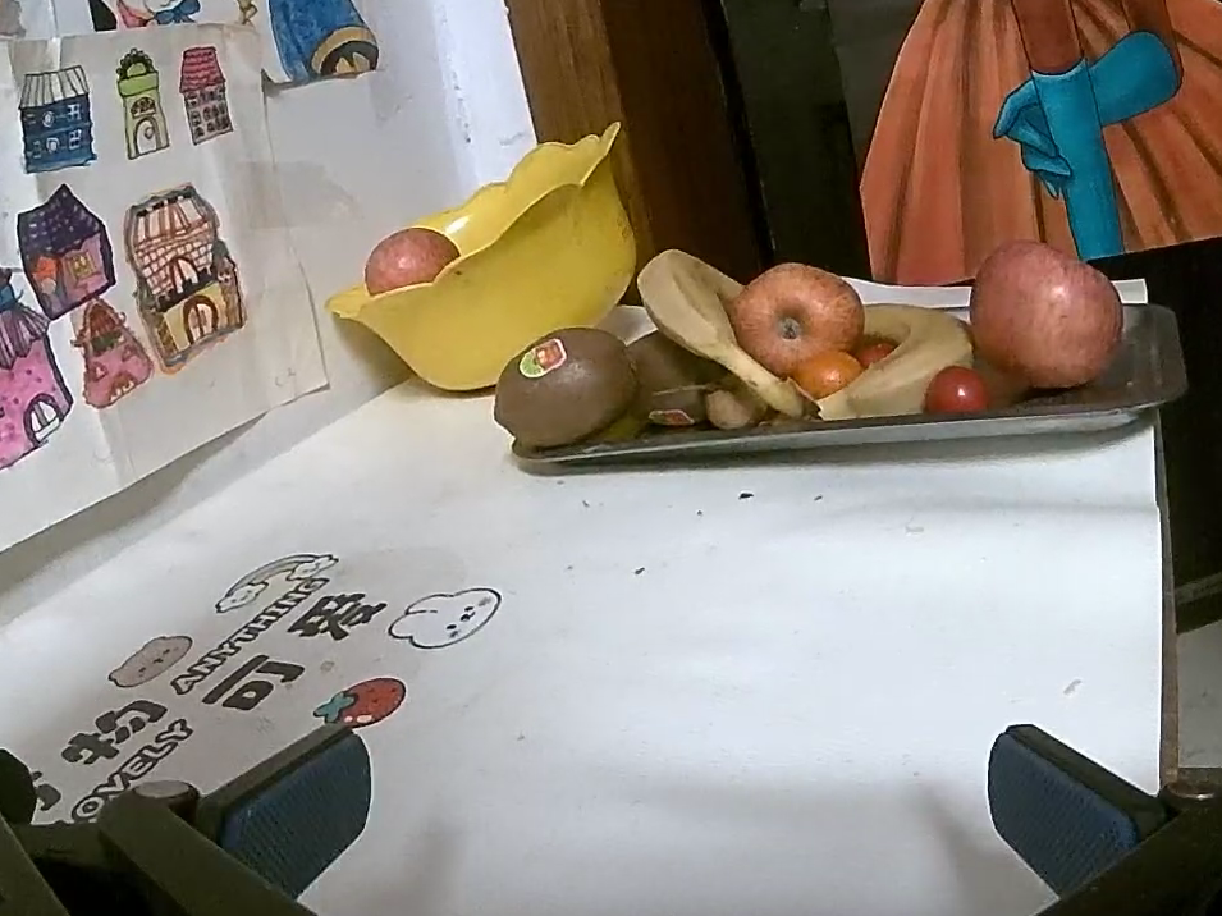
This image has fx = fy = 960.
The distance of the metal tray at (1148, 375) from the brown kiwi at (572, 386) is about 10 in.
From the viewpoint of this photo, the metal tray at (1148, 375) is 14 in away.
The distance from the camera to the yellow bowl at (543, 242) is 21 in.
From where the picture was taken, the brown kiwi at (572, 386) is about 16 in away.
